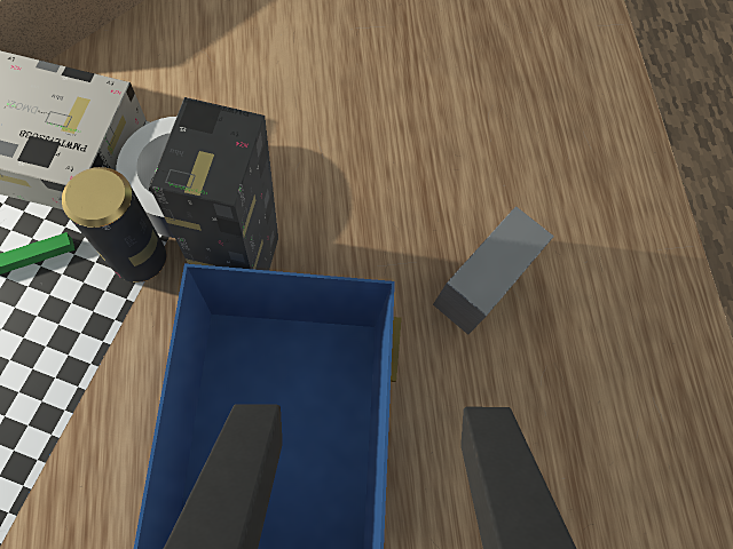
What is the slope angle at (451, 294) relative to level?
89°.
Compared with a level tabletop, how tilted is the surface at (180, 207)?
90°.
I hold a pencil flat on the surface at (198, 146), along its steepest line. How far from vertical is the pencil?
90°.
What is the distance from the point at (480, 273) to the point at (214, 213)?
25.5 cm.
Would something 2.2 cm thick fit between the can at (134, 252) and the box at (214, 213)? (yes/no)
Yes.
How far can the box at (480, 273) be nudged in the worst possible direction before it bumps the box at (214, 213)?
16.8 cm.
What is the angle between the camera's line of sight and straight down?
21°.
